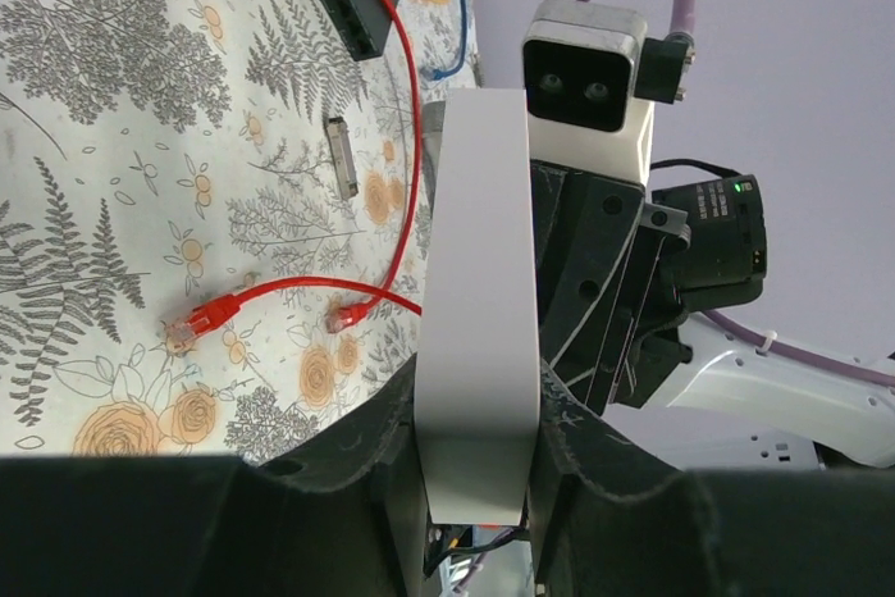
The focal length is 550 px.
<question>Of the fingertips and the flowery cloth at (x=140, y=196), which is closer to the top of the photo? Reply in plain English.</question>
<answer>The flowery cloth at (x=140, y=196) is nearer the top of the photo than the fingertips.</answer>
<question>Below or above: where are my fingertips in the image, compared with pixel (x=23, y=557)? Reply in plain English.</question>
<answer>In the image, the fingertips are above pixel (x=23, y=557).</answer>
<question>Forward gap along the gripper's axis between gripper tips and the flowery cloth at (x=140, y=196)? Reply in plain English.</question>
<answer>Still 11.3 centimetres.</answer>
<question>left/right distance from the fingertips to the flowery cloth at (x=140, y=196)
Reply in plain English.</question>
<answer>Maybe 15.5 centimetres to the left.</answer>
